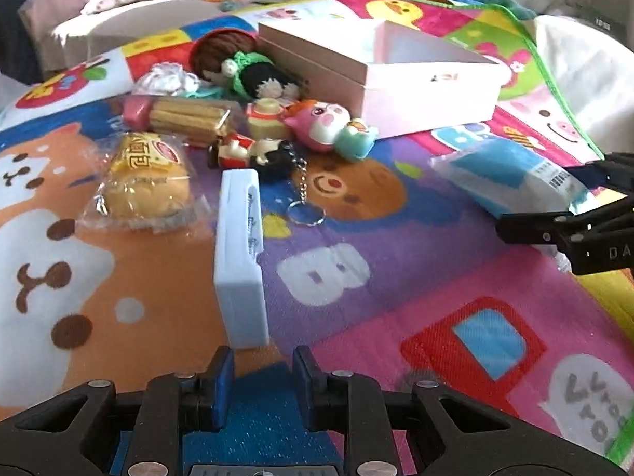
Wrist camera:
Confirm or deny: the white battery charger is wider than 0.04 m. No.
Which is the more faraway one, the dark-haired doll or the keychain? The dark-haired doll.
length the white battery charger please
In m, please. About 0.083 m.
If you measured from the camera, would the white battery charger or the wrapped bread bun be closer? The white battery charger.
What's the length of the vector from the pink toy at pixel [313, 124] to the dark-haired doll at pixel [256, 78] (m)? About 0.104 m.
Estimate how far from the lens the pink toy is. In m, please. About 0.263 m.
